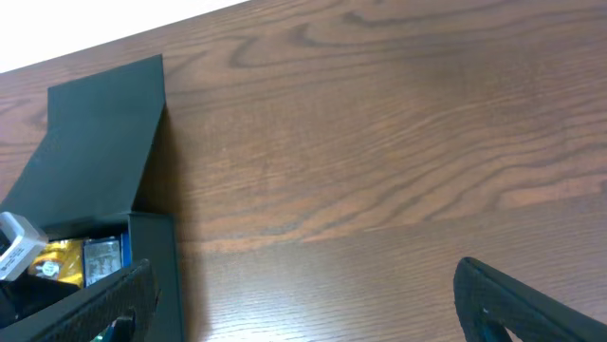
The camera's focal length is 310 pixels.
estimated depth of the spot at [96, 89]:
468 mm
lens-to-spot at [517, 315] distance:
64 mm
the spot at [27, 286] camera distance:
280 mm
the spot at [484, 190] range from camera:
338 mm
the spot at [263, 172] range from camera:
391 mm
the spot at [142, 219] distance from viewpoint:
347 mm
